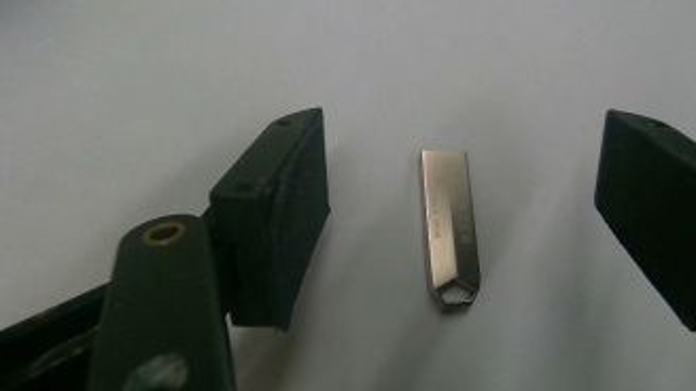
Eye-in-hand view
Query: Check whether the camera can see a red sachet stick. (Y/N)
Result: N
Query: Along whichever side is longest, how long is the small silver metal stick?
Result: 4.0 cm
